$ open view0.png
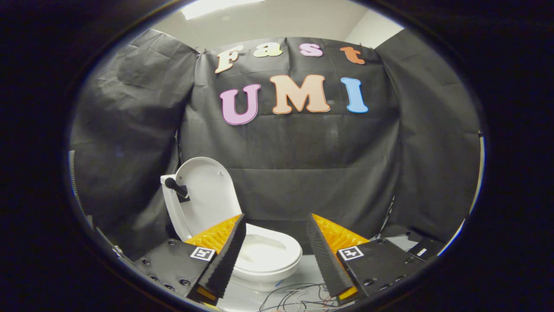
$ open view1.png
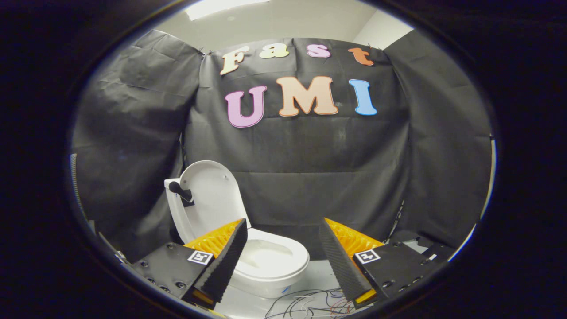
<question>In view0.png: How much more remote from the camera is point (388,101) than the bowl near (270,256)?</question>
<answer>Around 216 mm deeper.</answer>
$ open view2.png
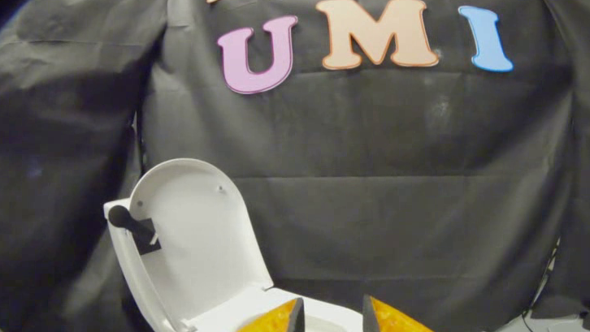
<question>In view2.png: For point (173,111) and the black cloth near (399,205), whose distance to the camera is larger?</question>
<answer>My answer is point (173,111).</answer>
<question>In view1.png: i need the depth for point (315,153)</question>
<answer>It's about 809 mm away.</answer>
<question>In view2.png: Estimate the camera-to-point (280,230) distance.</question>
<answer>The depth is 849 mm.</answer>
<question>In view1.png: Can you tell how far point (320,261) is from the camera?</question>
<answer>The depth is 758 mm.</answer>
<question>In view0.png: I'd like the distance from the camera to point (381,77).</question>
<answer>About 672 mm.</answer>
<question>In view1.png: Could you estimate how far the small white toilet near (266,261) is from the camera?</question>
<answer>The camera is 491 mm from the small white toilet near (266,261).</answer>
